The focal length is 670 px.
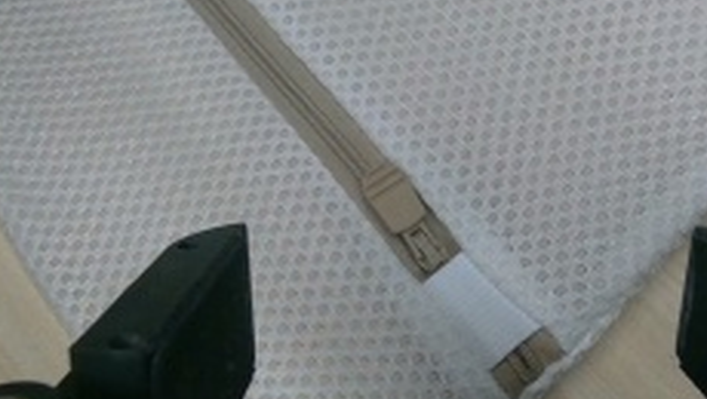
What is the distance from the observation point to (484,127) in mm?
160

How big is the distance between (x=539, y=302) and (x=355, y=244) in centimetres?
4.5

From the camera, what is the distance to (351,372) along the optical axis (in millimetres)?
151

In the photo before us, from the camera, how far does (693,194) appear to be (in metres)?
0.147

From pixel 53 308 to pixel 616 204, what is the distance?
0.453 feet

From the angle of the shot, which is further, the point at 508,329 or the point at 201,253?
the point at 508,329

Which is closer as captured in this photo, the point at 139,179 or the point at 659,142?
the point at 659,142

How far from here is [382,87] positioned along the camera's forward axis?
167 millimetres

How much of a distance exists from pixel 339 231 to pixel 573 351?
0.060 meters

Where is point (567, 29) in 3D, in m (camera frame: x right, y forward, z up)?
(0.053, 0.162, 0.042)

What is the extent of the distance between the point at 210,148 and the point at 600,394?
0.359ft

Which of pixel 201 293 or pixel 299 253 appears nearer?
pixel 201 293

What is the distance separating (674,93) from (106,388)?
13.8cm

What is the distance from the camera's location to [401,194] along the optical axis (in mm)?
159

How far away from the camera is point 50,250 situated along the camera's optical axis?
174 millimetres

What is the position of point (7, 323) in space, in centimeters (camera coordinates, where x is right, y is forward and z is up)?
(-8.5, 17.2, -3.1)

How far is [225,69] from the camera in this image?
176mm

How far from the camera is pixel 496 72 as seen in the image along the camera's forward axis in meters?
0.163

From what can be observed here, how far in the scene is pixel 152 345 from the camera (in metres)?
0.067

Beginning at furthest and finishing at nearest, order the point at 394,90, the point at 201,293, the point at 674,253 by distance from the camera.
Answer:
the point at 394,90 → the point at 674,253 → the point at 201,293

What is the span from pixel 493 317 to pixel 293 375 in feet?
0.156

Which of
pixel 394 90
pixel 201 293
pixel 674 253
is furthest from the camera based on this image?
pixel 394 90

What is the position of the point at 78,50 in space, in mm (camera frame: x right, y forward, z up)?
(-73, 187, 40)
